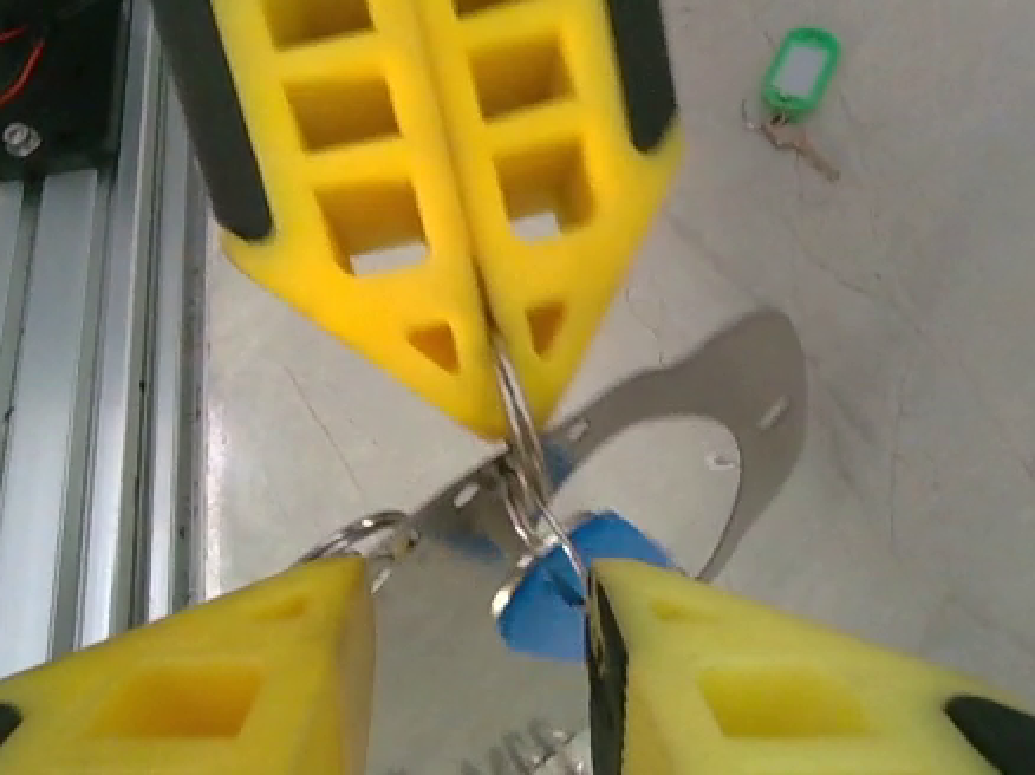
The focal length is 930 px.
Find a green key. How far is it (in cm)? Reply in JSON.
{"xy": [795, 83], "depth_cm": 35.7}
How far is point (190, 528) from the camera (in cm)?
29.2
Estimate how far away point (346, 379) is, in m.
0.311
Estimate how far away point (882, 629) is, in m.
0.259
